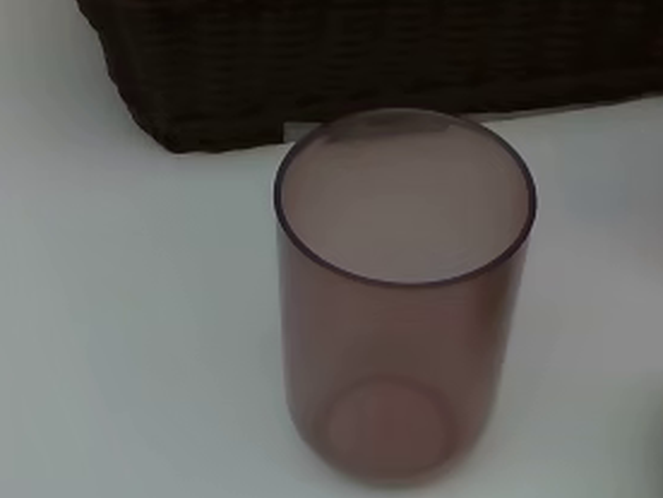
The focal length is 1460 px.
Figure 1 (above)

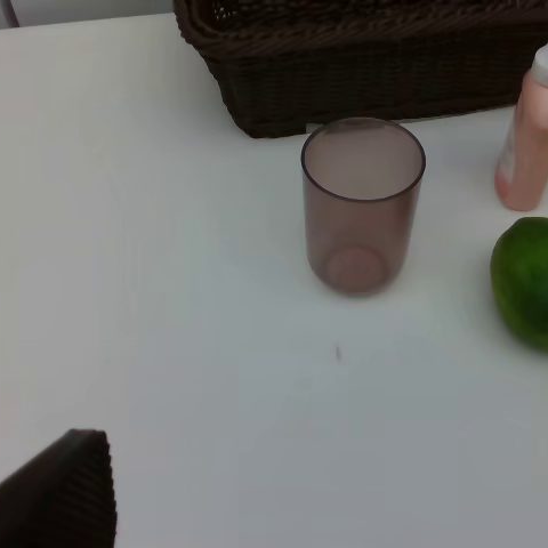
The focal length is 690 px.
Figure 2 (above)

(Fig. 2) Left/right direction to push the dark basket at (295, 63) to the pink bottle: right.
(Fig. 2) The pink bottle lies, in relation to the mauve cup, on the right side of it in the image.
